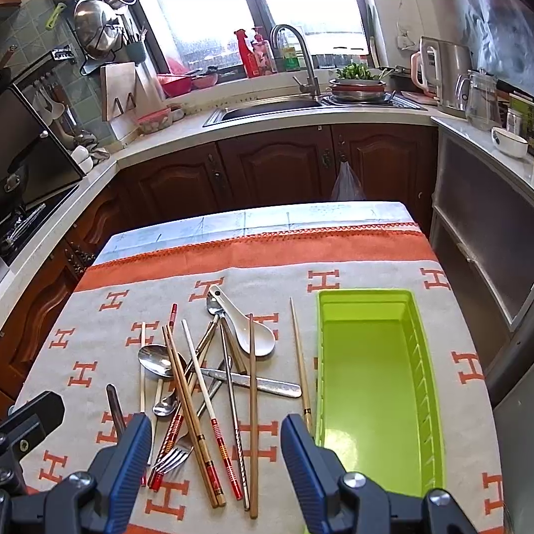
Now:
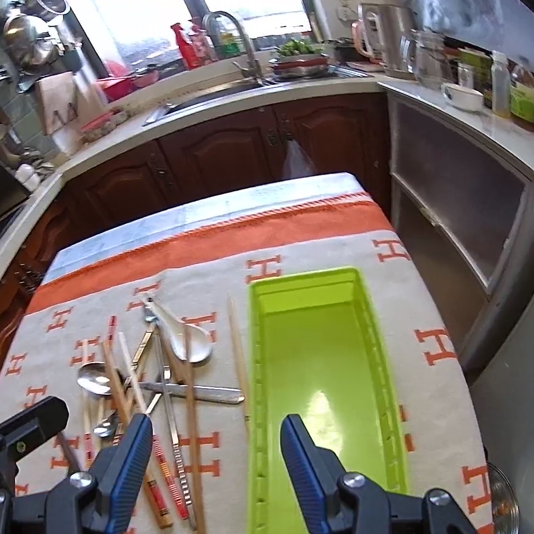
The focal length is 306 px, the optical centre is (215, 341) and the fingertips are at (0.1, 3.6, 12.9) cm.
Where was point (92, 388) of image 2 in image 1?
[155, 369]
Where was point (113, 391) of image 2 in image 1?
[175, 374]
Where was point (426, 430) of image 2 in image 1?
[454, 439]
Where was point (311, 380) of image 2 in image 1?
[362, 385]
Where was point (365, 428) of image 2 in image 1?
[405, 432]
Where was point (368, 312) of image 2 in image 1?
[418, 331]
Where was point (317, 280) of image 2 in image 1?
[375, 297]
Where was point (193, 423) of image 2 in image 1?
[255, 411]
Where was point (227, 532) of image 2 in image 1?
[278, 515]
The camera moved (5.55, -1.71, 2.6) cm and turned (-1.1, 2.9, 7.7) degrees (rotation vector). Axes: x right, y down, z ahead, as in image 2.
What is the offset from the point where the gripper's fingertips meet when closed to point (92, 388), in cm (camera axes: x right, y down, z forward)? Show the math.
In image 1: (155, 369)
Lens distortion: too large to triangulate
Depth by eye ≈ 33.9 cm
Right of the camera ≈ -14.6 cm
Down from the camera ≈ 5.7 cm
From the fingertips = (right, down, depth) - fingertips = (-14.6, 5.7, 33.9) - (0.1, 3.6, 12.9) = (-14.7, 2.1, 21.0) cm
Is that point where the fingertips would close? no
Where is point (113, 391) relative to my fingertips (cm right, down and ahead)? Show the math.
In image 1: (175, 374)
Lens distortion: too large to triangulate
Depth by eye ≈ 33.0 cm
Right of the camera ≈ -11.6 cm
Down from the camera ≈ 5.8 cm
From the fingertips = (right, down, depth) - fingertips = (-11.6, 5.8, 33.0) - (0.1, 3.6, 12.9) = (-11.7, 2.2, 20.1) cm
Is that point where the fingertips would close? no
